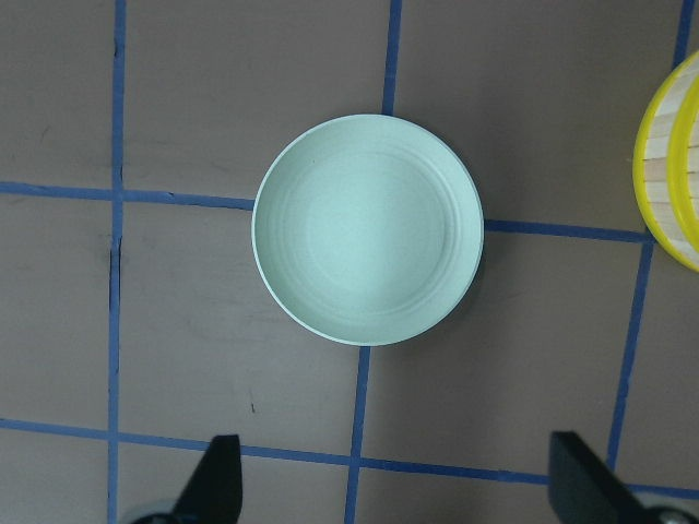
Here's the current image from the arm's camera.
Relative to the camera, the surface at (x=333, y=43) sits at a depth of 441 millimetres.
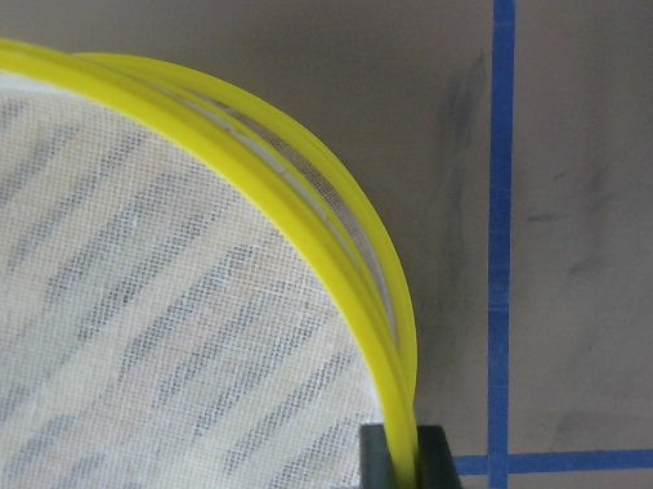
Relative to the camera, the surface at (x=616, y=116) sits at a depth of 264 millimetres.
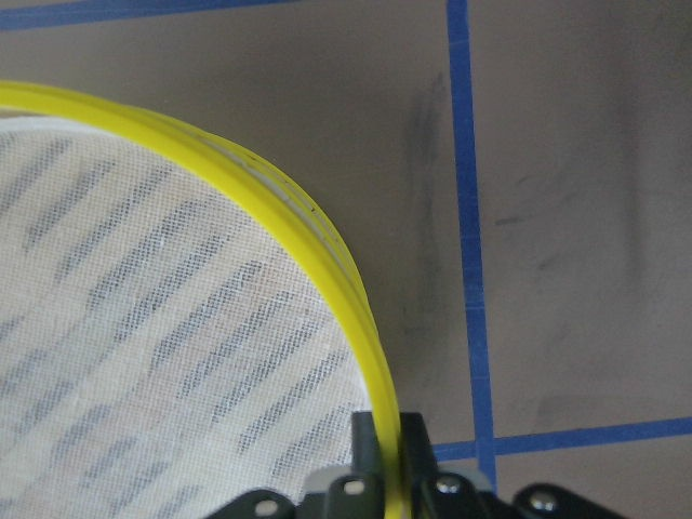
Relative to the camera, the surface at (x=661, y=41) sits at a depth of 238 millimetres.
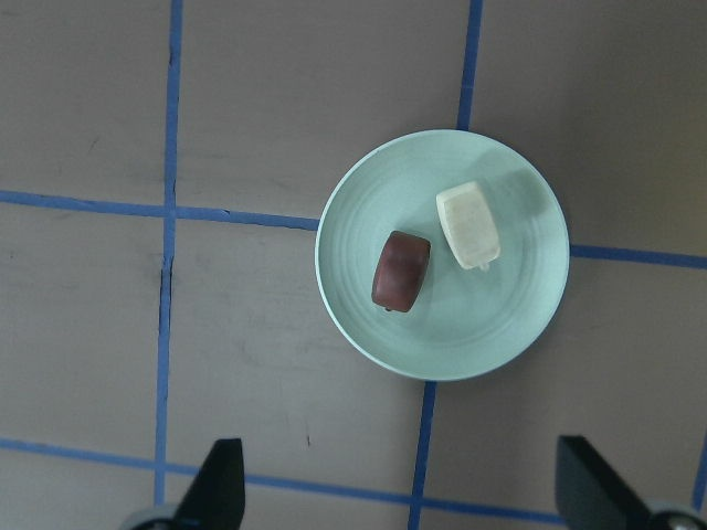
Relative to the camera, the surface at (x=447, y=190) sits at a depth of 394 millimetres.
